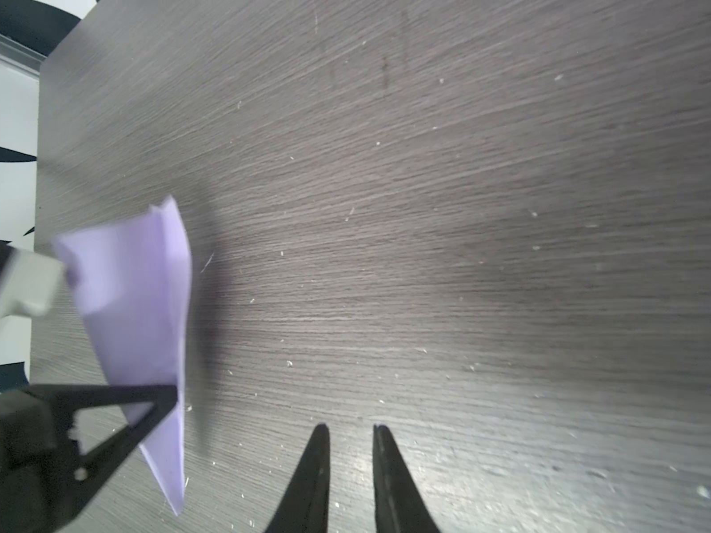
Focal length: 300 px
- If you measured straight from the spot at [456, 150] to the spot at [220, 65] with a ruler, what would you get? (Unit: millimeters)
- about 220 millimeters
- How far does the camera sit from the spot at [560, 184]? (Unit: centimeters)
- about 13.2 centimeters
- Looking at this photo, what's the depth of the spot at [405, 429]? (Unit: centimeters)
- about 16.0 centimeters
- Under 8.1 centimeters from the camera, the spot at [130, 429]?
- no
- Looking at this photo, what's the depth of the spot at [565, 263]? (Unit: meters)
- about 0.130 meters
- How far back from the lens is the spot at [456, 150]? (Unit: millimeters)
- about 155 millimeters
